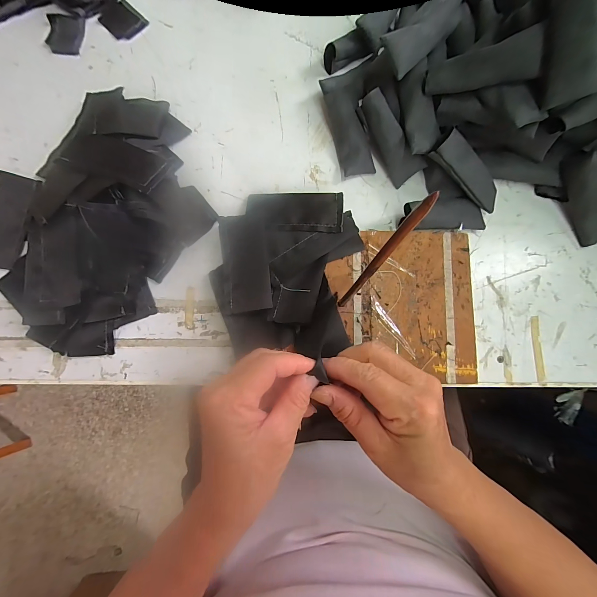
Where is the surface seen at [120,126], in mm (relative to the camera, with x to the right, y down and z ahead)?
(-209, -201, 329)

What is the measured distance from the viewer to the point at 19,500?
1.020 m

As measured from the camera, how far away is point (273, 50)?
1.266 feet

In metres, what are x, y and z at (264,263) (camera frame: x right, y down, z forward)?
(-0.039, -0.040, 0.316)

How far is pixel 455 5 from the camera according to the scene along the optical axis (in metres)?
0.304

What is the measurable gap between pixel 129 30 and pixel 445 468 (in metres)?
0.617

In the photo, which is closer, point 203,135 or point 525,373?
point 525,373

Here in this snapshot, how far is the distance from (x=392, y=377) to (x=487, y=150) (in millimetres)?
346

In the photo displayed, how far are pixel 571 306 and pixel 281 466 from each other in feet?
1.272

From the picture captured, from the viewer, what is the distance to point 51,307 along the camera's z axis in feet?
1.014

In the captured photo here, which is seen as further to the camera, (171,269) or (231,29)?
(231,29)

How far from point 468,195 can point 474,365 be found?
199 millimetres

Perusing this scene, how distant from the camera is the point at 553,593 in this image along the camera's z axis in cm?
19.3

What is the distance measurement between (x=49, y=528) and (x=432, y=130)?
5.148 feet

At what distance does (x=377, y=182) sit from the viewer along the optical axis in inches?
14.21

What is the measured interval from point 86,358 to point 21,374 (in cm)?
7.7

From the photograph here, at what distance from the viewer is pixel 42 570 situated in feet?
3.202

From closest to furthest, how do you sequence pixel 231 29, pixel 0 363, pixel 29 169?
pixel 0 363 < pixel 29 169 < pixel 231 29

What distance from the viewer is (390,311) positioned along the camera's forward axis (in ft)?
1.066

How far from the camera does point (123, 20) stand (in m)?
0.388

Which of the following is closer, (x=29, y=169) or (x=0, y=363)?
(x=0, y=363)

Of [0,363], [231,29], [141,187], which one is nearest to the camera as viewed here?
[141,187]

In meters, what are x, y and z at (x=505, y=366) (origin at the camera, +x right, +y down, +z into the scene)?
(0.242, 0.080, 0.327)
